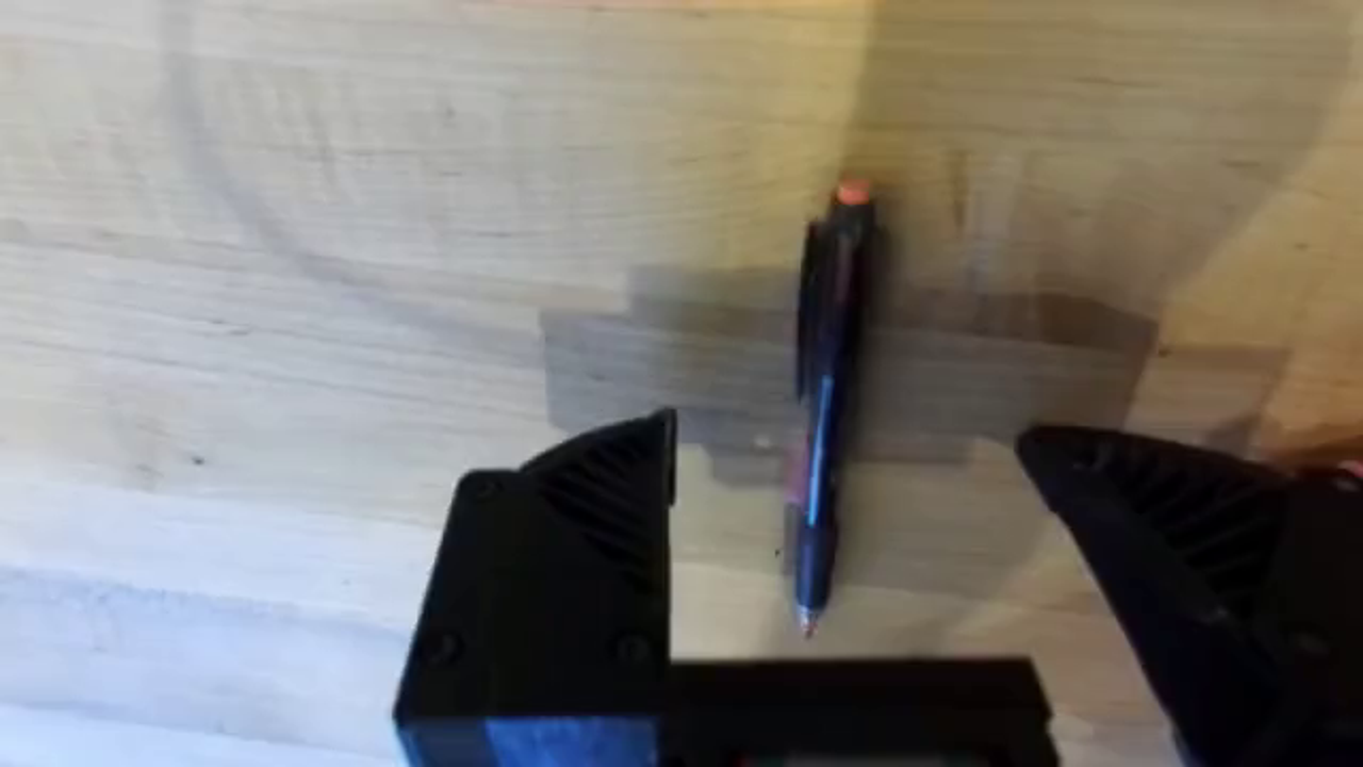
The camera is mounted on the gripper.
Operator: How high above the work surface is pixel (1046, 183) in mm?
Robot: 0 mm
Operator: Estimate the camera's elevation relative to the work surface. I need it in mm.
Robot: 176 mm
